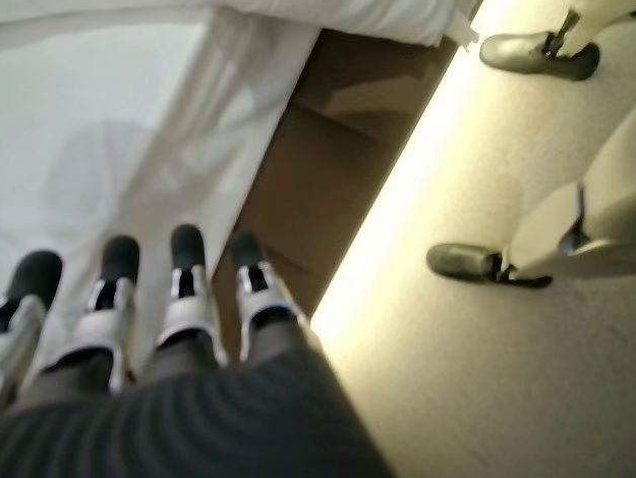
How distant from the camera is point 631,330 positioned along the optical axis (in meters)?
0.46

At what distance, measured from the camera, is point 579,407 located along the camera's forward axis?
18.20 inches

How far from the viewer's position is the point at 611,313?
46.7 cm

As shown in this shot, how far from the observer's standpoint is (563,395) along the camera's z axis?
0.47m

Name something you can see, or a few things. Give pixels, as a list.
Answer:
- pale carpet [479,382]

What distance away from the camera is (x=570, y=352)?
1.570 ft

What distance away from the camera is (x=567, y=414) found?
1.526 ft

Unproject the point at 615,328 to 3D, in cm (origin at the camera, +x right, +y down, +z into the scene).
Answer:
(42.7, 12.9, 46.3)

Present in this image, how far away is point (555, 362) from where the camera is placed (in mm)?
482

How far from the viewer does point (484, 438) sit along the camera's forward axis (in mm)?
489
